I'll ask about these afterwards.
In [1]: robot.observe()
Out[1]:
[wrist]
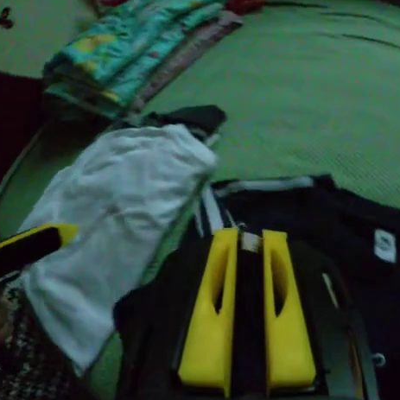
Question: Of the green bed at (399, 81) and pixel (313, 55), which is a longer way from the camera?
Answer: pixel (313, 55)

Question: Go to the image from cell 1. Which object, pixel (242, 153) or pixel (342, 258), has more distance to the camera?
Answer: pixel (242, 153)

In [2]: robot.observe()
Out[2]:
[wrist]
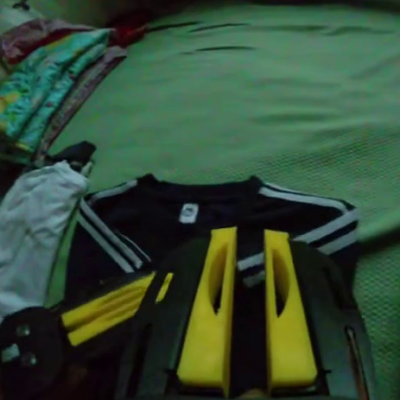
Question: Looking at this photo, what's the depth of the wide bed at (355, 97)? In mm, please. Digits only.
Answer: 424

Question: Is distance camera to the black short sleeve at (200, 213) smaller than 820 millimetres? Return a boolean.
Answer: True

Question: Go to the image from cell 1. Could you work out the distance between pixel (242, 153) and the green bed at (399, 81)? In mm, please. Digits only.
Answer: 360

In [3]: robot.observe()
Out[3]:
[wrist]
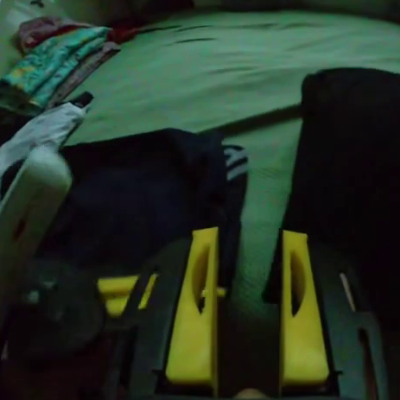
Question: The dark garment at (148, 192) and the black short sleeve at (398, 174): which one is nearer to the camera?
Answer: black short sleeve

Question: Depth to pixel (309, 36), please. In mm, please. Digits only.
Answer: 764

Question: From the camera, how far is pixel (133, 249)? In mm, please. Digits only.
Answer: 357

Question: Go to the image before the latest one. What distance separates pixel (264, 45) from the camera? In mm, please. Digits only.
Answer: 657

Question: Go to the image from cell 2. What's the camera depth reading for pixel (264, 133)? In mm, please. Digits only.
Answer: 432

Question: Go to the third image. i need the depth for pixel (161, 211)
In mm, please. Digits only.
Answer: 381

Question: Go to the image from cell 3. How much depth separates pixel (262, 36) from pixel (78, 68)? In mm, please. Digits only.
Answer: 146

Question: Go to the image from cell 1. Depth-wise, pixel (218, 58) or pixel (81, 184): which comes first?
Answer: pixel (81, 184)

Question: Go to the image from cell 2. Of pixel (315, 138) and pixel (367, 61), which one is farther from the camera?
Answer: pixel (367, 61)

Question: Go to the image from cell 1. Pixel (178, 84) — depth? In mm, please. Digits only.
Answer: 628

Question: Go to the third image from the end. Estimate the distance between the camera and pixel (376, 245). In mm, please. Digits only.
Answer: 208

